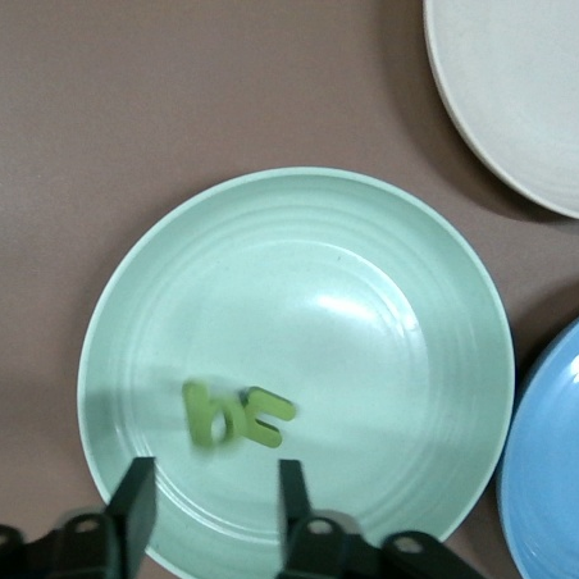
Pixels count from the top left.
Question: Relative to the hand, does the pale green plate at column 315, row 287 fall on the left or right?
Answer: Right, as far as I can tell.

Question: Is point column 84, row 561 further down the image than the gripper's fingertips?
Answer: Yes.

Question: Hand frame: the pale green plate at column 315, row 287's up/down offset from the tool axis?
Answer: Estimate: 68 mm up.

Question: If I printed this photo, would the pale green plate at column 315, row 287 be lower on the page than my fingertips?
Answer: No.

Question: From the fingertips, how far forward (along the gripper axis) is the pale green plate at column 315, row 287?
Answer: About 79 mm, forward only.

